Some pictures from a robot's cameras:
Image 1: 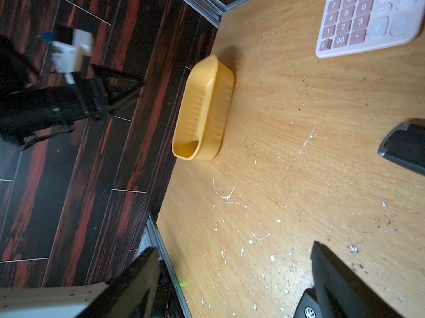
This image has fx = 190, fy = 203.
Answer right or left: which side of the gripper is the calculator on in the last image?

Right.

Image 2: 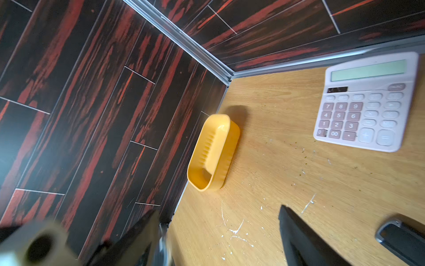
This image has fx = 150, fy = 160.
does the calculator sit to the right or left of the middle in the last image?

Right.

